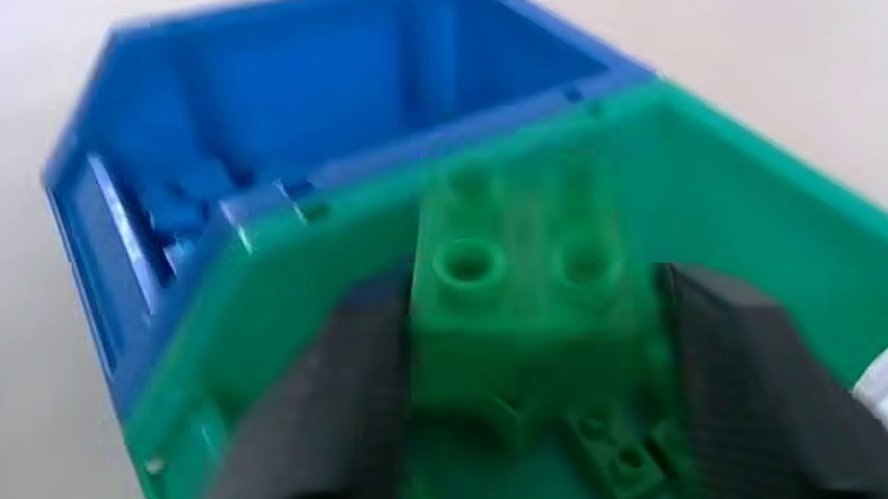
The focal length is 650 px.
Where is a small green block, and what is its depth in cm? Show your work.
Position in the image: (608, 449)
Opposite edges: (587, 472), (636, 438)
Span in pixels = √((636 - 587)² + (472 - 438)²) = 60 px
True span ≈ 1.7 cm
Distance from the camera = focal length × true span / span in pixels = 650 × 1.7 / 60 = 18.4 cm
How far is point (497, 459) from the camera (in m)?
0.186
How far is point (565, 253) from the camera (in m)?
0.094
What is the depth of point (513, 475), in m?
0.183
